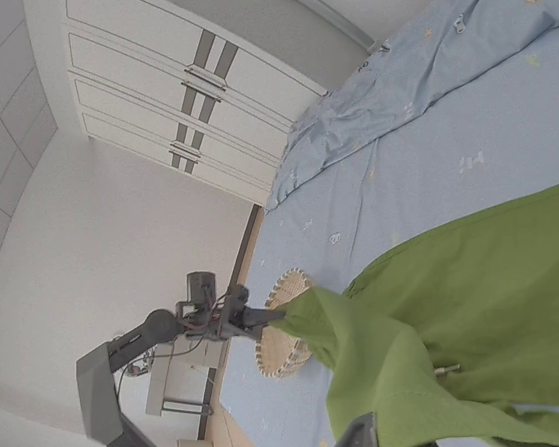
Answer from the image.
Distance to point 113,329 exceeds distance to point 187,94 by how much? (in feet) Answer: 4.7 ft behind.
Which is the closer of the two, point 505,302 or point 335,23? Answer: Point 505,302 is nearer the lens.
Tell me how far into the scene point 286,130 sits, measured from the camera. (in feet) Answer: Roughly 5.8 ft from the viewpoint.
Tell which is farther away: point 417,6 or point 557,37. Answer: My answer is point 417,6.
